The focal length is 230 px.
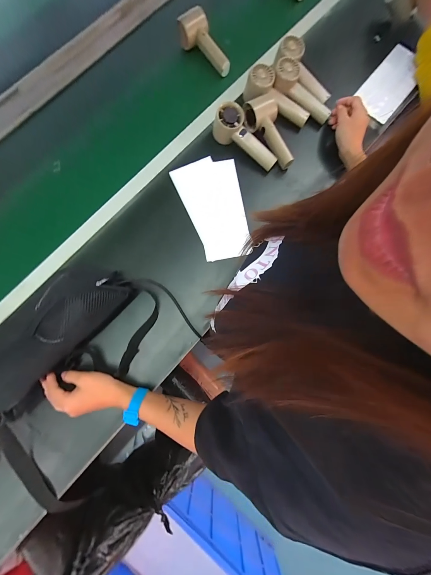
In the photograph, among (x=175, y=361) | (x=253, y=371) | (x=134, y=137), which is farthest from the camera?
(x=134, y=137)

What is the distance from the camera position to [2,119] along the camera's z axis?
0.580m

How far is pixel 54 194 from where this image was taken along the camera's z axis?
0.762 metres

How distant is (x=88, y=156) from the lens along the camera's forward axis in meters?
0.745

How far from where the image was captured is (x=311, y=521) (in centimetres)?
16.5

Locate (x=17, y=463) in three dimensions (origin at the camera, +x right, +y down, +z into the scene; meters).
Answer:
(-0.336, 0.299, 0.392)

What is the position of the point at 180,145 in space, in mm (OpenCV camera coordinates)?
(-80, -321, 523)

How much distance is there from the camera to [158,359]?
45.6cm

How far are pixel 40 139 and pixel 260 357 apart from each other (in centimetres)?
82.1

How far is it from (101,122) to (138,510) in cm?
102.3

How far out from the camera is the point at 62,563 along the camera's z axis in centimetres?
51.7

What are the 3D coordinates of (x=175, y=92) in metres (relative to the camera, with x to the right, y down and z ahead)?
(-0.116, -0.559, 0.664)

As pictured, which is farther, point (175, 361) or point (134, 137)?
point (134, 137)

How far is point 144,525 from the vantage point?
504 millimetres

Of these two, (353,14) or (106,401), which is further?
(353,14)

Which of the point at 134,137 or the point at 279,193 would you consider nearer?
the point at 279,193

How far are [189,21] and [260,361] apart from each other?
73.0 centimetres

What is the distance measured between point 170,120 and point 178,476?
0.993 m

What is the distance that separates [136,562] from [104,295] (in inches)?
49.06

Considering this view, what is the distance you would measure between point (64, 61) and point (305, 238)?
2.402 ft

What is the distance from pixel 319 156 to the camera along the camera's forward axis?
20.68 inches

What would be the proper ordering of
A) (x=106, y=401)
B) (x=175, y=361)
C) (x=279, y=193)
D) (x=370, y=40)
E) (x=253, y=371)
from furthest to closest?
(x=370, y=40) > (x=279, y=193) > (x=175, y=361) > (x=106, y=401) > (x=253, y=371)

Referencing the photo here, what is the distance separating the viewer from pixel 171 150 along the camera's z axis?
51.6 centimetres
